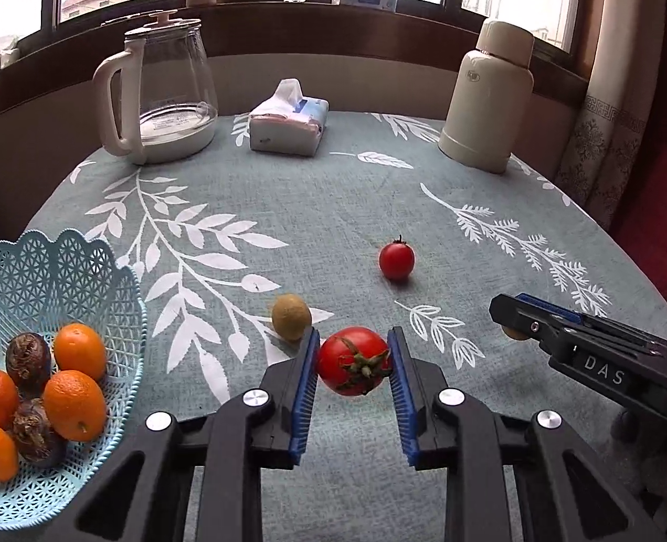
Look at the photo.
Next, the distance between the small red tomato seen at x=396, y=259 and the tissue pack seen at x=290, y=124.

25 centimeters.

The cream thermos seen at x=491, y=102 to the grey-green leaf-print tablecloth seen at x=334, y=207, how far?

30 centimeters.

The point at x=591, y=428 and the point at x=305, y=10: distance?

76 centimeters.

